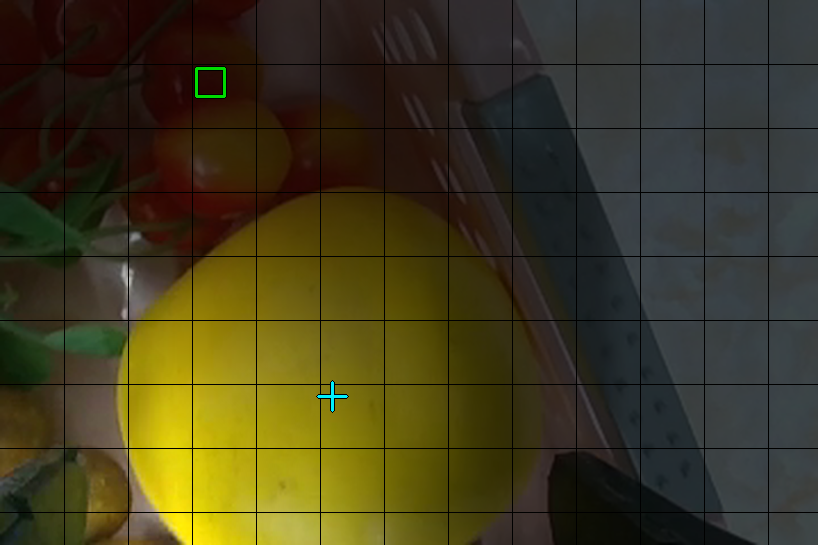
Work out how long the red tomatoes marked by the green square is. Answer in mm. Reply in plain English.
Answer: In the real world, the longest dimension of the red tomatoes marked by the green square is about 23 mm.
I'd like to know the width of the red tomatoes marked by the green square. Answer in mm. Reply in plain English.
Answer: The physical width of the red tomatoes marked by the green square comes out to 15 mm.
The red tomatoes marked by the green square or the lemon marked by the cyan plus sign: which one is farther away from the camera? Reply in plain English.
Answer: Measured from the camera, the farther of the red tomatoes marked by the green square and the lemon marked by the cyan plus sign is the red tomatoes.
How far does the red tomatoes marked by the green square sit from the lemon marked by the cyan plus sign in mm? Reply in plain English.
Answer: Measured in 3D, the distance from the lemon marked by the cyan plus sign to the red tomatoes marked by the green square is 73 mm.
